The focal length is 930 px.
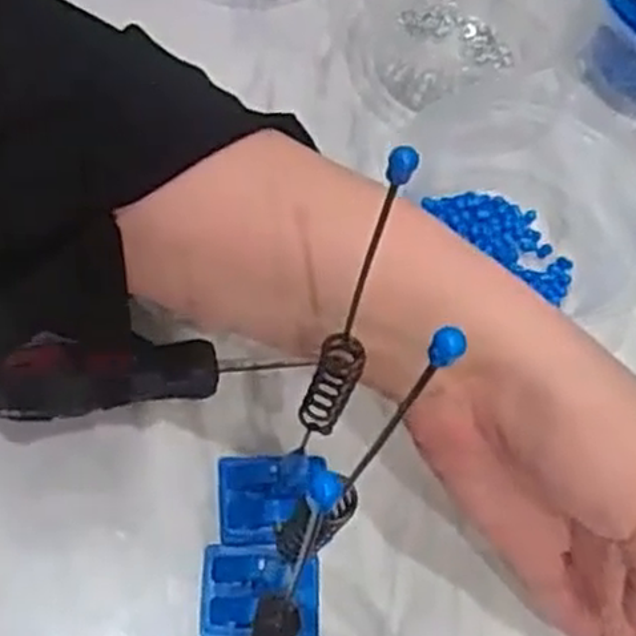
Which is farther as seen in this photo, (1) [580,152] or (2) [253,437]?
(1) [580,152]

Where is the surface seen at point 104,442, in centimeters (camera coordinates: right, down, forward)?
(-8.9, 5.1, 38.2)

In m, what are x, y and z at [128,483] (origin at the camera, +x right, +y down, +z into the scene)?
(-0.077, 0.067, 0.375)

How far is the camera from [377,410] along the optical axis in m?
0.389

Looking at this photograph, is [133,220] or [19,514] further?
[19,514]

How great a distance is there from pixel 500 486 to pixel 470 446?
22mm

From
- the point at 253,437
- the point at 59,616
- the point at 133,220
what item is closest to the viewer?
the point at 133,220

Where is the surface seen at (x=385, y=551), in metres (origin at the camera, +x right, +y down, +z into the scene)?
(0.025, 0.090, 0.377)

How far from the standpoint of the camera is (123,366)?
0.362m

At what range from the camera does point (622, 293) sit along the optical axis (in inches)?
17.64

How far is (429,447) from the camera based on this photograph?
0.296m

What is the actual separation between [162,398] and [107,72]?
15.1cm

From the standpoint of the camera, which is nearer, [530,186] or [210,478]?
[210,478]

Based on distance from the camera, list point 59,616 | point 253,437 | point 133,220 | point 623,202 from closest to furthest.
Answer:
point 133,220 < point 59,616 < point 253,437 < point 623,202

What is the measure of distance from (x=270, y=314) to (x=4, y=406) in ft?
0.431

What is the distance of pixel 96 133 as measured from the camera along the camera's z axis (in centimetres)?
29.9

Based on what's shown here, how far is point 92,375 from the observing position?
14.16 inches

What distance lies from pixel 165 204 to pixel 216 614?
0.169 meters

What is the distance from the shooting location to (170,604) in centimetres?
35.8

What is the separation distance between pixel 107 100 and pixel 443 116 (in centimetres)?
23.1

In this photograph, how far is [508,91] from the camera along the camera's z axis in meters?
0.484

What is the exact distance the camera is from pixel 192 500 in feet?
1.232

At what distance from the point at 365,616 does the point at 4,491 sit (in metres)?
0.149
